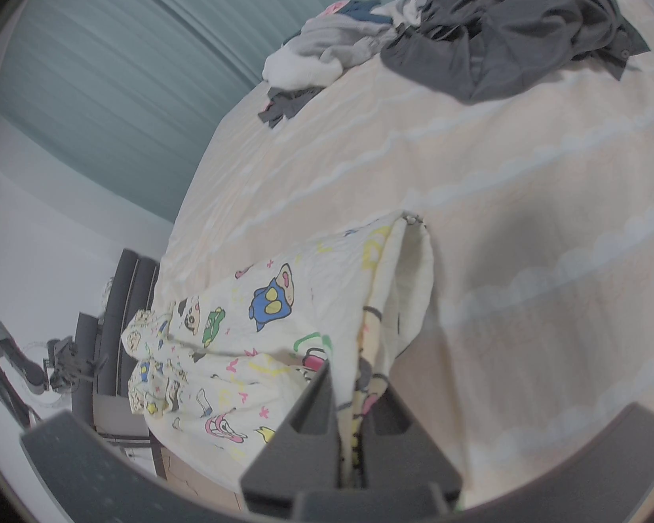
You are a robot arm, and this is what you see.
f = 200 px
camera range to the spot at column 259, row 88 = 79.5 cm.
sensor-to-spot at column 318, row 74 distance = 28.3 cm.
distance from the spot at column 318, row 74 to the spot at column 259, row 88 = 80.1 cm.
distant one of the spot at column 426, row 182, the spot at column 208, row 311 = The spot at column 208, row 311.
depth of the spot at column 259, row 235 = 23.8 cm.
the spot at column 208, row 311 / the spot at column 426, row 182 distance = 25.3 cm.
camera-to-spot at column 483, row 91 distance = 11.4 cm.
